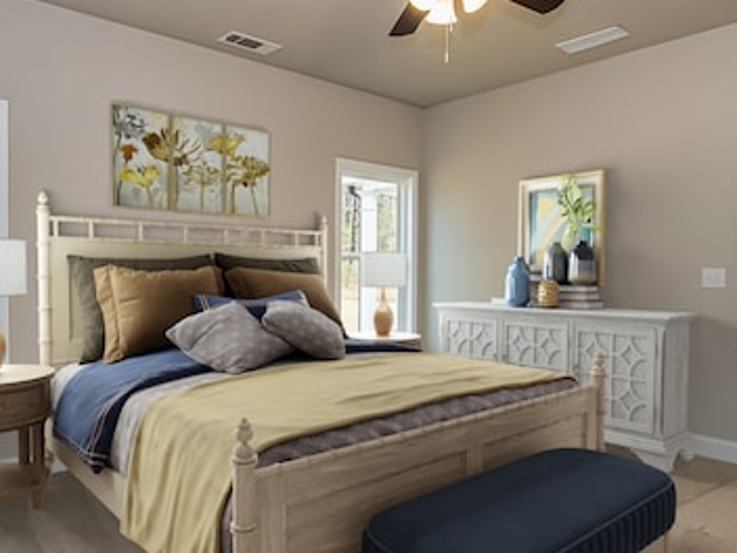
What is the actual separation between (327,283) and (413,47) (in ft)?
6.19

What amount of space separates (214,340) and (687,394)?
3097 mm

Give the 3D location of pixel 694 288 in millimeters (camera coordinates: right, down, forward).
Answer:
(2140, 82, 4159)

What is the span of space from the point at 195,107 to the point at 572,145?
9.17ft

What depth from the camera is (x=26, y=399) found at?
2712 mm

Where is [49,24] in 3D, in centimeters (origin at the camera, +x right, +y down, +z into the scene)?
(-186, -147, 344)

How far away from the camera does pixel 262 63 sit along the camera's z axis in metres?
4.45

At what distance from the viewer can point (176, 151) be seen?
3999 millimetres

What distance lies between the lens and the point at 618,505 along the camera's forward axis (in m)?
1.95

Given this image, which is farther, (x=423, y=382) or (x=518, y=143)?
(x=518, y=143)

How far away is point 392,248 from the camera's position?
18.6ft

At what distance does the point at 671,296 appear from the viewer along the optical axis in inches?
168

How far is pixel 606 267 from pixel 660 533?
2697mm

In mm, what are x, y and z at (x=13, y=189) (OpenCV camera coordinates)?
(-2016, -491, 3310)

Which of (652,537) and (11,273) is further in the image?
(11,273)

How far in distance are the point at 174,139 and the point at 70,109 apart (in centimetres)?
68

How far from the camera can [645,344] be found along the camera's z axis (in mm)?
3795

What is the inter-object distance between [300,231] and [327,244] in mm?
311

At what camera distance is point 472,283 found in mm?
5327

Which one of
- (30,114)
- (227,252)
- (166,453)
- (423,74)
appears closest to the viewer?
(166,453)

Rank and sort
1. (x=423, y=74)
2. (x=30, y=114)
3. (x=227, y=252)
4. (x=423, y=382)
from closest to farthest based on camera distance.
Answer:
(x=423, y=382), (x=30, y=114), (x=227, y=252), (x=423, y=74)

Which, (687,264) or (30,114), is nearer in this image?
(30,114)

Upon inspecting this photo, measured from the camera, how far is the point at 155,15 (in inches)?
142
